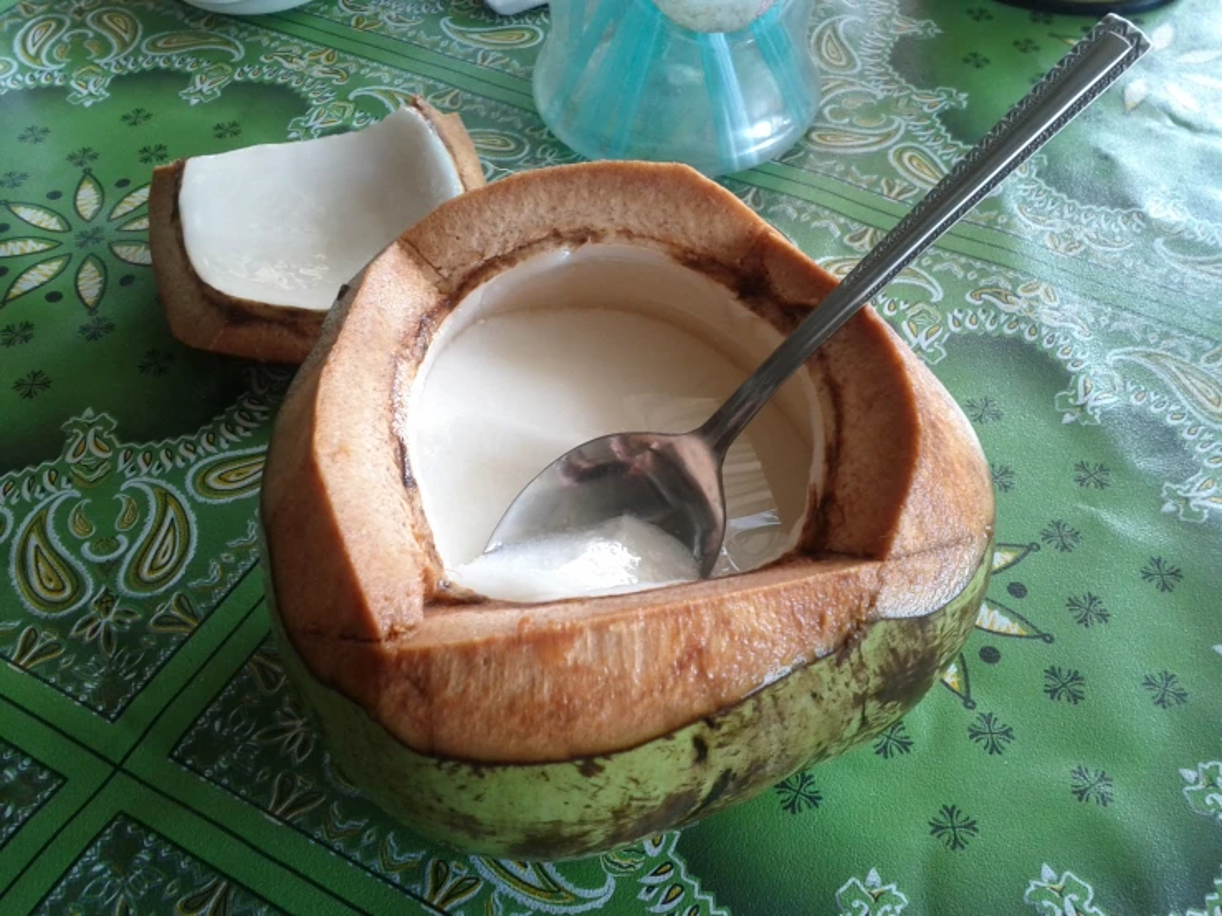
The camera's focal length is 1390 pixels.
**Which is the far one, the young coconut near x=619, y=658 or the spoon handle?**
The spoon handle

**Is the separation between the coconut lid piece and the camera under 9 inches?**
No

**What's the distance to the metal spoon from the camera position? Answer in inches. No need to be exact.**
12 inches

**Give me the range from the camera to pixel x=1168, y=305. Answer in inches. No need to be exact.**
17 inches

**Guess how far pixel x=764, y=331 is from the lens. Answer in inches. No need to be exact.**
13 inches

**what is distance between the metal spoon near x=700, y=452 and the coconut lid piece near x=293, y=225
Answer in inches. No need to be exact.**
7 inches

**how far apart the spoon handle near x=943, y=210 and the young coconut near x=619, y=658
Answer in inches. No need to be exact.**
5 inches

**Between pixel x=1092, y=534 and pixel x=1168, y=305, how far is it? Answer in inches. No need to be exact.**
4 inches

